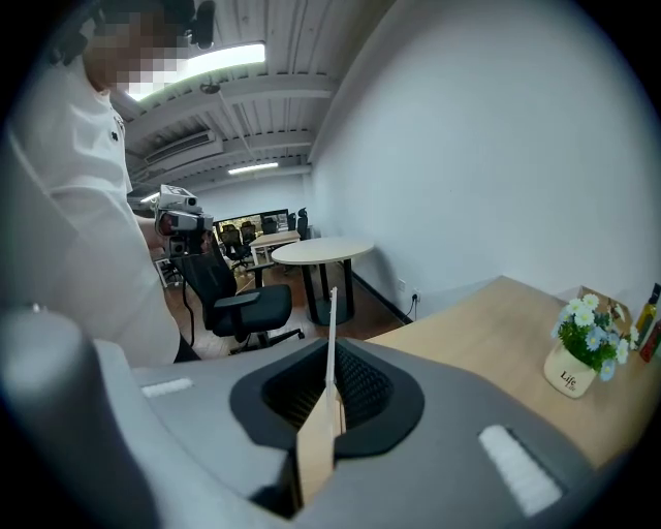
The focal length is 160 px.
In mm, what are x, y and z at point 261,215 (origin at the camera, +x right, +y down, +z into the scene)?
(-2623, -1794, 5426)

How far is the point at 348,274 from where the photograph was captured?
156.1 cm

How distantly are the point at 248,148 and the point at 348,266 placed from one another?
3614 millimetres

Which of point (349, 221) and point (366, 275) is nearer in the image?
point (366, 275)

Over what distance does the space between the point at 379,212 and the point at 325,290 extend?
45.26 inches

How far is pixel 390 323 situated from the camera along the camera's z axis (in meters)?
1.432

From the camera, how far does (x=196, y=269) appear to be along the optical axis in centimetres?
77.1

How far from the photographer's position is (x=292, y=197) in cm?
553.7

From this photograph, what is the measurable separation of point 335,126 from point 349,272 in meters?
2.403

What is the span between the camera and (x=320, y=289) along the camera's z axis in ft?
7.752

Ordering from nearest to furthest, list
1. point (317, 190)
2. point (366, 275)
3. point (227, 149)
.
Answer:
point (366, 275) < point (227, 149) < point (317, 190)

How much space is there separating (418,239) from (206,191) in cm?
675.1

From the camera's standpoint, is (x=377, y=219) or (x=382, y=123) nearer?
(x=382, y=123)

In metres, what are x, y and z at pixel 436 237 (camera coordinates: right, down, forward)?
(0.684, -0.170, 0.896)

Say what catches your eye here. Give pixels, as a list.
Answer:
- card (332, 340)

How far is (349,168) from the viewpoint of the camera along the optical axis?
76.88 inches

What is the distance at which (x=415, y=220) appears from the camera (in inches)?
41.48

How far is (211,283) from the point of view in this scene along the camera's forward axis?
86.4 centimetres
